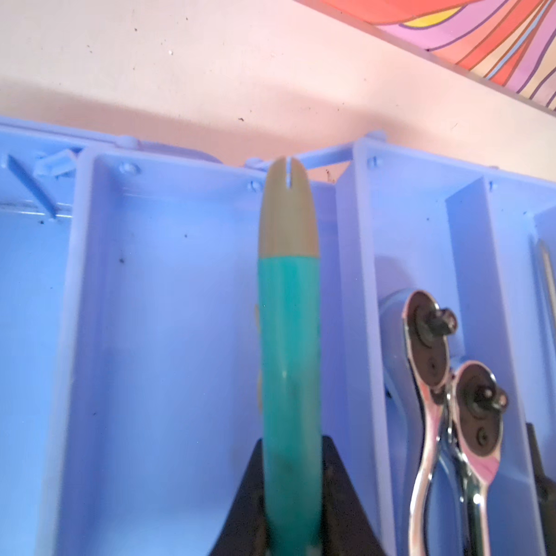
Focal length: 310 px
For the longest reach from an image edge to the divided tray @ <161, 337>, should the arm enter from the right or left edge?
=> right
A person stands in front of the camera, facing it. Which of their hands, right or left, is farther from the divided tray @ <161, 337>?
=> left
